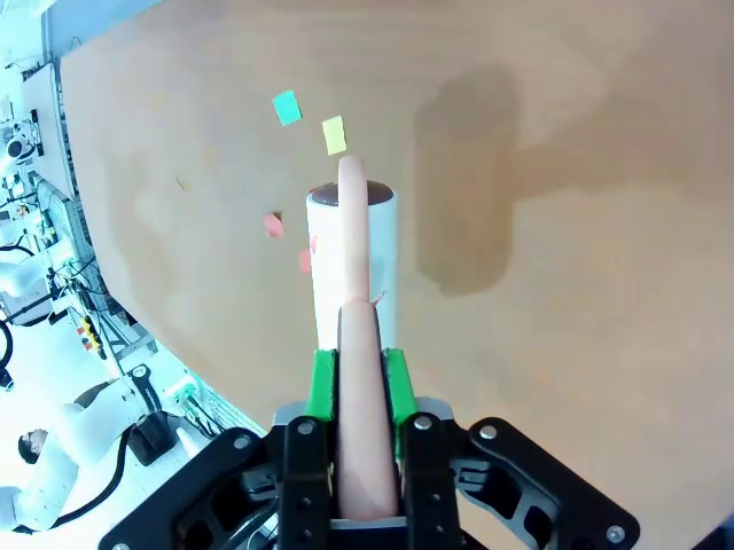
* **the surface at (647,270) range from camera:** 190 mm.
* **the surface at (225,260) z-depth:** 455 mm.
* **distance camera to the surface at (334,458):** 108 mm.
* **the surface at (599,88) vs the surface at (142,250) closest:** The surface at (599,88).
* **the surface at (180,256) camera range:** 532 mm.
* **the surface at (647,270) to the surface at (197,148) dist:** 419 mm.
* **the surface at (197,148) z distance from camera:** 404 mm.
